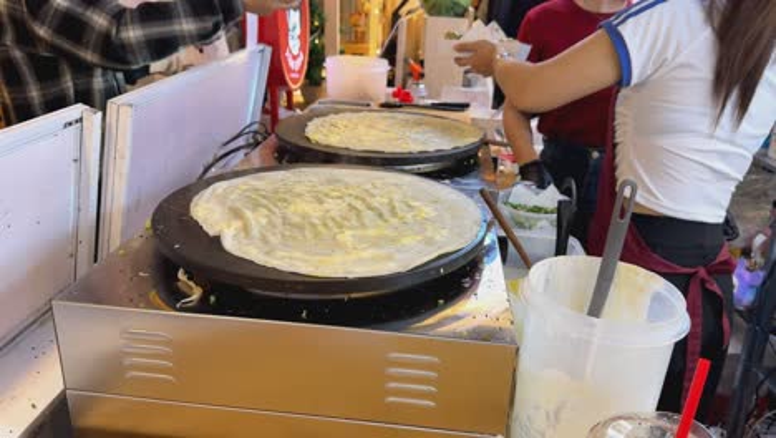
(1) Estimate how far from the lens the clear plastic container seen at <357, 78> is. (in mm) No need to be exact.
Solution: It's roughly 2125 millimeters from the lens.
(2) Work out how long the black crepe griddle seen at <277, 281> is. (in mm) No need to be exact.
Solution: I'd say 352 millimeters.
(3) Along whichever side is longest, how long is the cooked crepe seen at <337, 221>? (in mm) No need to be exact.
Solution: About 369 millimeters.
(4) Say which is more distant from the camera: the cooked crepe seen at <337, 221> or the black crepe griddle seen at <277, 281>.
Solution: The cooked crepe, by depth.
